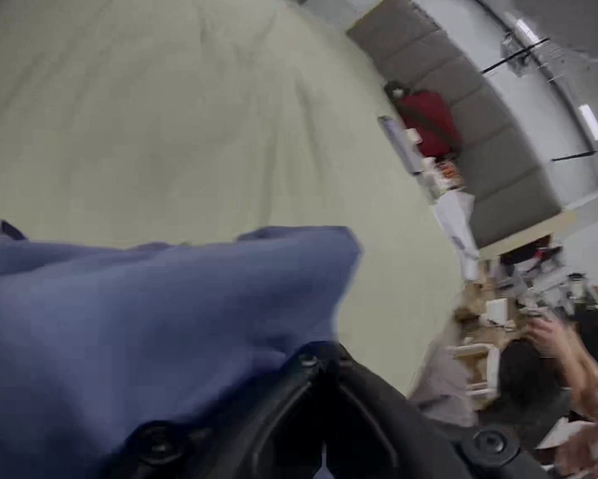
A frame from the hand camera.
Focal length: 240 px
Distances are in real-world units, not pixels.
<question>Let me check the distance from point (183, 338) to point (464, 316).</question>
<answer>203.4 cm or so.</answer>
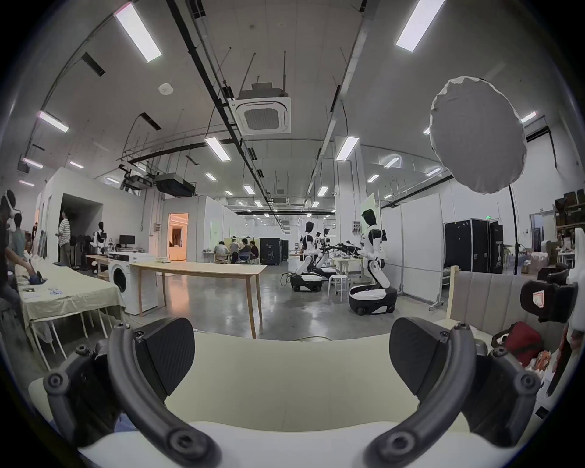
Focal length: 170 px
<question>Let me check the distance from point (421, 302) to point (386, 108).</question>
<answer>538.2 cm or so.</answer>
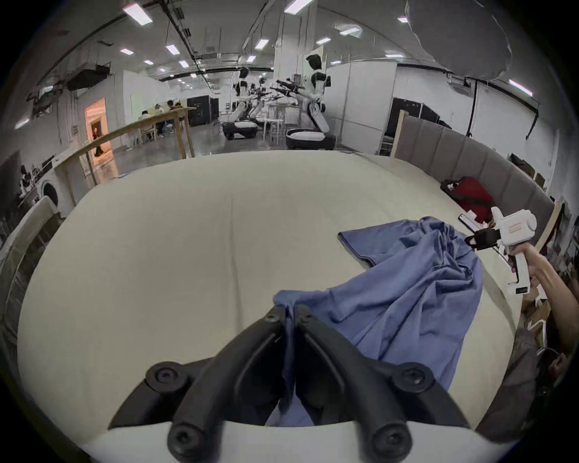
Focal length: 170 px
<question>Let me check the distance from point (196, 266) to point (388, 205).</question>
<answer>49.6 cm or so.</answer>
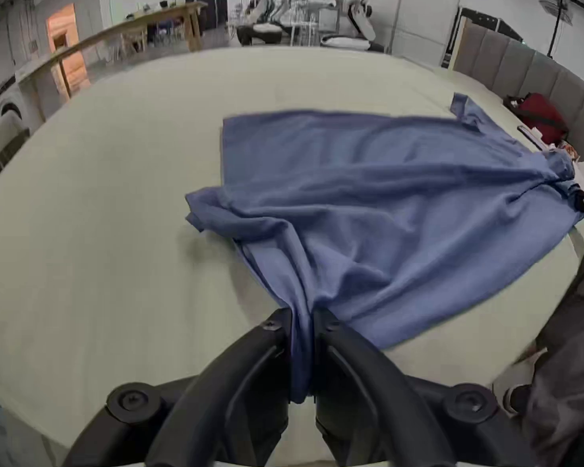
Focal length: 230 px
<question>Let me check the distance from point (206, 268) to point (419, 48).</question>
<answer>342.2 cm or so.</answer>
